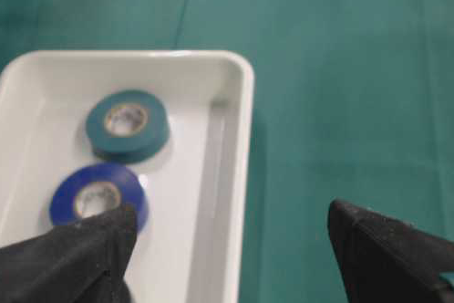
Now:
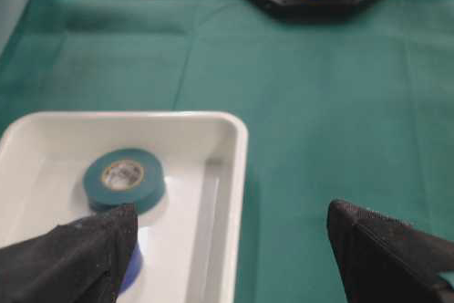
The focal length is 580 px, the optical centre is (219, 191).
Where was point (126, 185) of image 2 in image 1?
[129, 130]
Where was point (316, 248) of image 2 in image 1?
[323, 197]
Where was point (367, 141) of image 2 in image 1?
[377, 80]
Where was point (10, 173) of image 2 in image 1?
[10, 118]
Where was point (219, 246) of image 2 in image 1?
[225, 197]
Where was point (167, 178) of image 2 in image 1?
[171, 119]
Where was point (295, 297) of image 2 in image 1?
[301, 248]
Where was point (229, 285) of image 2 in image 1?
[236, 240]
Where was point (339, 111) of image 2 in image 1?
[349, 47]
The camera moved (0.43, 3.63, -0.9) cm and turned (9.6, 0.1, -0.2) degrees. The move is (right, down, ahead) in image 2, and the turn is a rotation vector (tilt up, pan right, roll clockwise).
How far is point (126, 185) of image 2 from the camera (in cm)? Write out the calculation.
Match in image 1: (129, 130)
Lens distortion: small
Without the rotation = (129, 130) rotated by (-9.6, -0.1, 0.2) degrees = (128, 227)
Shift in y = 227 - 185 = 42 px
Pixels from centre = 227 - 191 = 36 px
Depth = (focal length · move down - pixels from centre · move ahead) / shift = (580 · 3.63 - 36 · (-0.9)) / 42 = (2105.4 - (-32.4)) / 42 = 2137.8 / 42 = 50.9 cm
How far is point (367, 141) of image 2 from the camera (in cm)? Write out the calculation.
Match in image 1: (377, 80)
Lens distortion: small
Without the rotation = (377, 80) rotated by (-9.6, -0.1, 0.2) degrees = (373, 179)
Shift in y = 179 - 141 = 38 px
Pixels from centre = 179 - 191 = -12 px
Depth = (focal length · move down - pixels from centre · move ahead) / shift = (580 · 3.63 - (-12) · (-0.9)) / 38 = (2105.4 - 10.8) / 38 = 2094.6 / 38 = 55.1 cm
